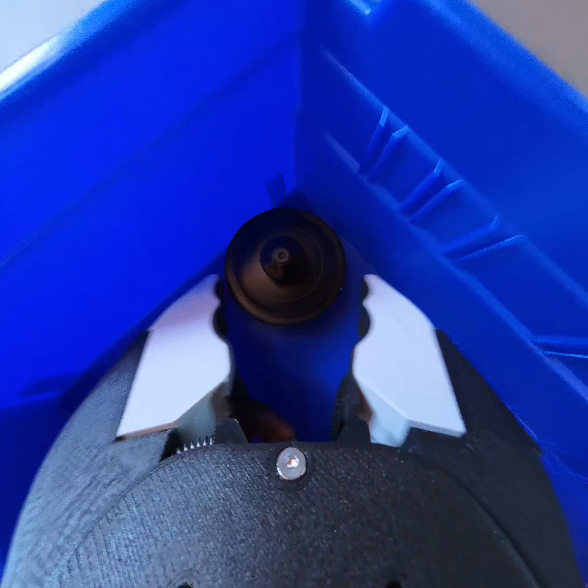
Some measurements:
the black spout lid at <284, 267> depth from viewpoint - 0.115 metres
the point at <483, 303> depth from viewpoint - 0.098 metres
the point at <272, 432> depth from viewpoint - 0.124 metres
